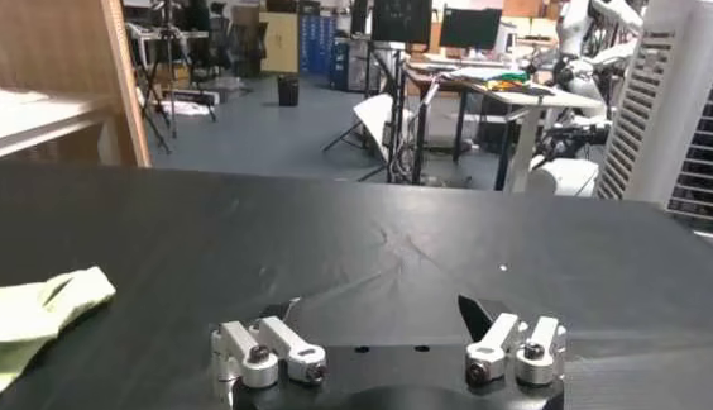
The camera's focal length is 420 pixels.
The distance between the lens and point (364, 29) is 290.3 centimetres.
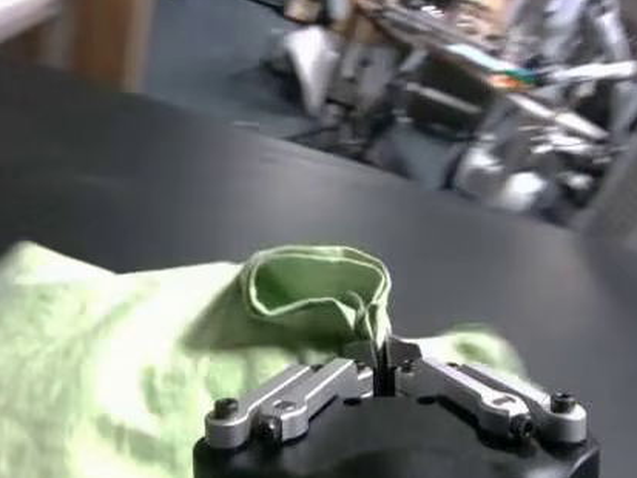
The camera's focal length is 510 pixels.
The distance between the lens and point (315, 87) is 323.3 centimetres.
